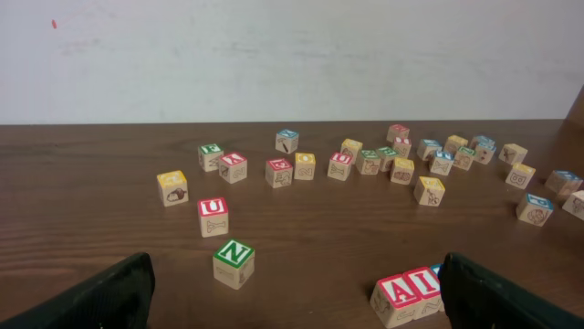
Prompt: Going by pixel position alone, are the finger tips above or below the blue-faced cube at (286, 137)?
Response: below

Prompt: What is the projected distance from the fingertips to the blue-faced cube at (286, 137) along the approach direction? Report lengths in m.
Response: 0.405 m

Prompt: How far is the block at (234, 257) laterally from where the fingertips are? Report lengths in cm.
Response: 5.5 cm to the left

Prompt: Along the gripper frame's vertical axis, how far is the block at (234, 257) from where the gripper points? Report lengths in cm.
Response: 12.4 cm down

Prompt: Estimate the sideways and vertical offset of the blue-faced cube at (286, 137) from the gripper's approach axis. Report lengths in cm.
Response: 1.3 cm to the left, then 10.9 cm down

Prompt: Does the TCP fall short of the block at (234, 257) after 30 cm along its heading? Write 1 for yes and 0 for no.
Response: 0

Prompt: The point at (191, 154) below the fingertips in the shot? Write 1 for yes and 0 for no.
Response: 0

